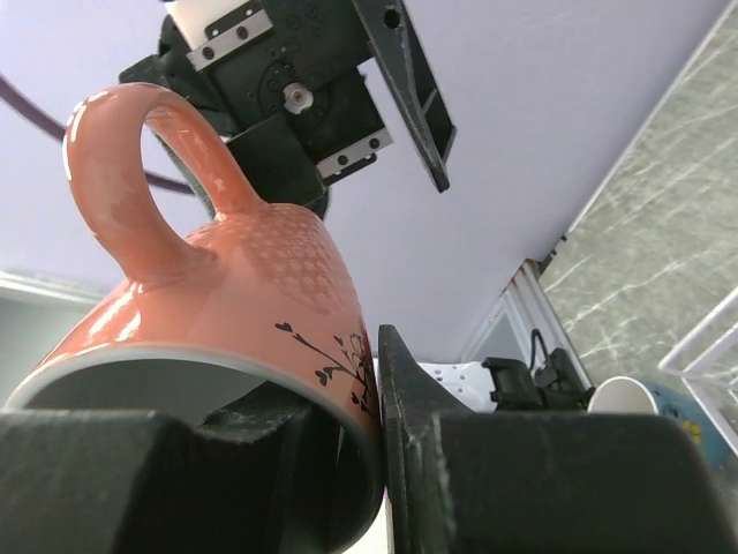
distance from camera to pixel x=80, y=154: 3.2 in
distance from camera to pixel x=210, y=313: 3.4 in
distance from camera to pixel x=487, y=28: 22.6 in
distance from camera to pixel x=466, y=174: 27.5 in
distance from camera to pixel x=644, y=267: 22.0 in
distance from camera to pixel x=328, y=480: 4.0 in
